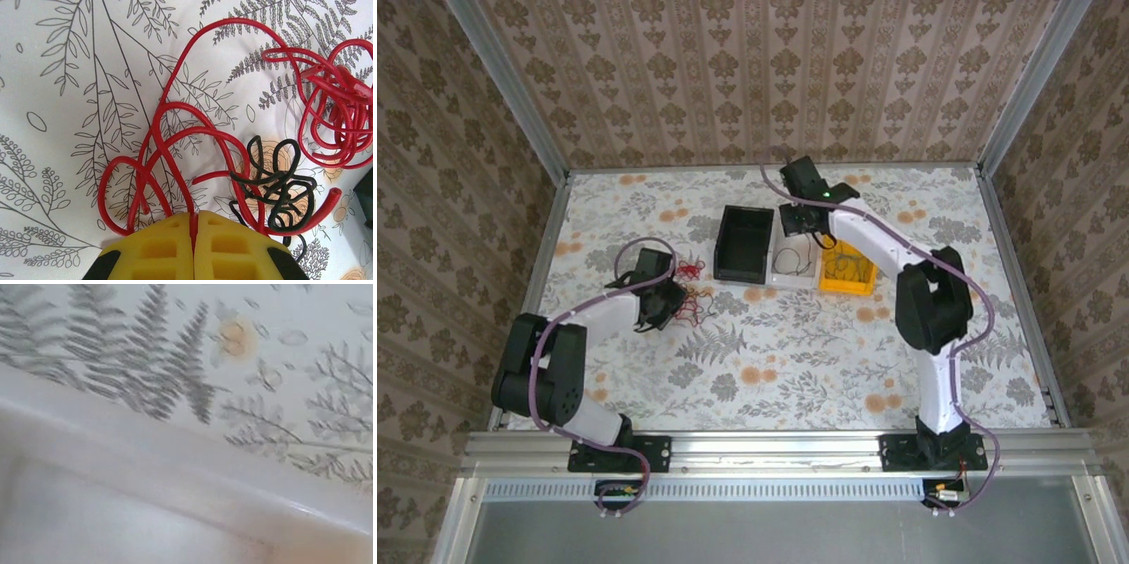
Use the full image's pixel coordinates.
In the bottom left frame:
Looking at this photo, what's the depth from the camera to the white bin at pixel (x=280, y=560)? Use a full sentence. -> The white bin at pixel (x=280, y=560) is at a depth of 20.1 cm.
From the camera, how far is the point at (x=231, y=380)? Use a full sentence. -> Seen from the camera, the point at (x=231, y=380) lies at a depth of 22.3 cm.
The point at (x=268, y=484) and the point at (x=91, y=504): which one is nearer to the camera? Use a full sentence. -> Of the point at (x=91, y=504) and the point at (x=268, y=484), the one nearer the lens is the point at (x=268, y=484).
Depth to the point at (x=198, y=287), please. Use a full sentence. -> Seen from the camera, the point at (x=198, y=287) lies at a depth of 23.1 cm.
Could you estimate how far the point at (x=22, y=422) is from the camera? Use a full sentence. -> In this image, the depth of the point at (x=22, y=422) is roughly 13.3 cm.
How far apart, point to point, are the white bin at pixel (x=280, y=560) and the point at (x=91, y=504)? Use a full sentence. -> In the real scene, the white bin at pixel (x=280, y=560) and the point at (x=91, y=504) are separated by 7.2 cm, point to point.
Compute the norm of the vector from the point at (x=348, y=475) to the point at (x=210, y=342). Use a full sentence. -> The point at (x=348, y=475) and the point at (x=210, y=342) sit about 7.5 cm from each other.
